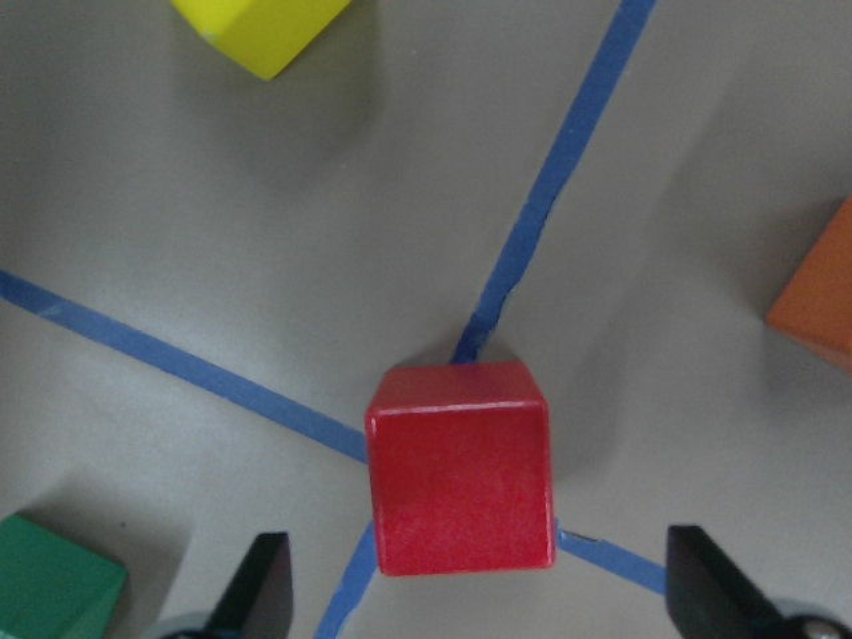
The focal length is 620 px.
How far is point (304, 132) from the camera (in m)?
0.204
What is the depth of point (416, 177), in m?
0.204
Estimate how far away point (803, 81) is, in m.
0.193
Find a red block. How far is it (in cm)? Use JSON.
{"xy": [457, 433], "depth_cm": 16.4}
